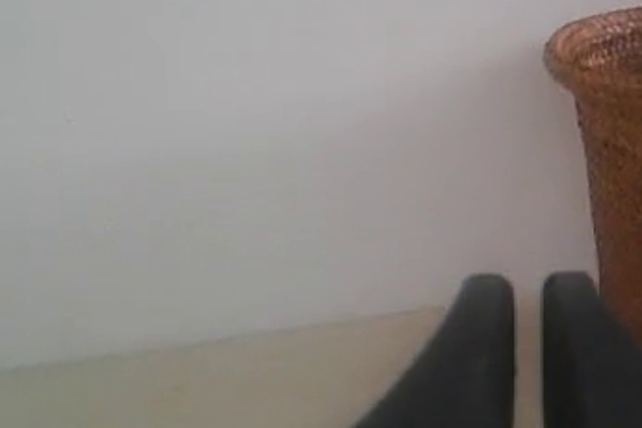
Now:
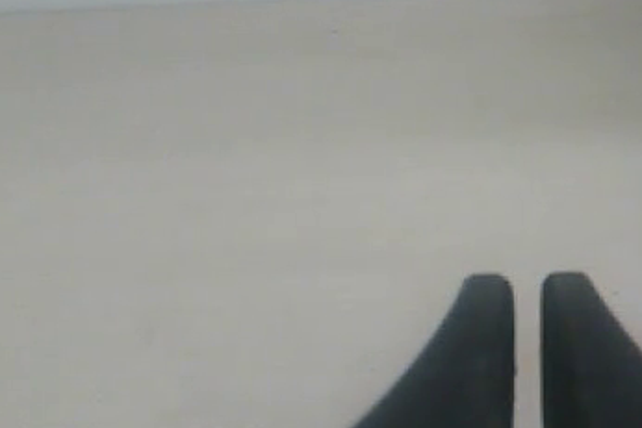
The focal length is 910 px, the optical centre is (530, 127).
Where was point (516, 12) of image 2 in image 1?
[367, 348]
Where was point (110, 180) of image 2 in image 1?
out of view
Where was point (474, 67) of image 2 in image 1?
[326, 418]
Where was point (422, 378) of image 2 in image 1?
on the gripper
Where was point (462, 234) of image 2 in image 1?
out of view
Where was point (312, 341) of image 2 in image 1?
out of view
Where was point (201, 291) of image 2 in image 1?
out of view
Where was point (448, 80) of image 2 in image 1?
out of view
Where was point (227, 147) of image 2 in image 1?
out of view
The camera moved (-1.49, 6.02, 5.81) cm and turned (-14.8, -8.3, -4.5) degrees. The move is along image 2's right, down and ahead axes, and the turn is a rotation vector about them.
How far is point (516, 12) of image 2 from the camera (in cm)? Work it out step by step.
In image 1: (367, 348)
Lens distortion: small
Without the rotation = (367, 348) rotated by (14.8, 8.3, 4.5) degrees = (497, 99)
Disparity in y = 99 - 12 = 87 px
Pixels from centre = 99 - 127 = -28 px
Depth = (focal length × move down - pixels from centre × move ahead) / disparity = (910 × 6.02 - (-28) × 5.81) / 87 = (5478.2 - (-162.68)) / 87 = 5640.88 / 87 = 64.8 cm
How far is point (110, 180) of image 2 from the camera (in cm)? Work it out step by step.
In image 1: out of view, so can't triangulate
Depth by eye ≈ 48.1 cm
